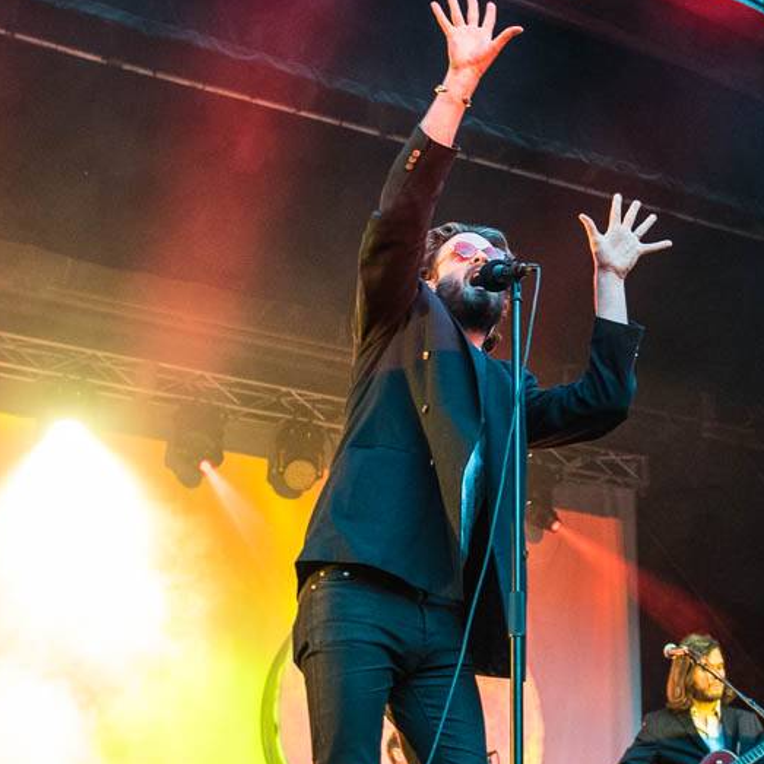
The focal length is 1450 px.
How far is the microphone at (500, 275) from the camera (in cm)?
268.9
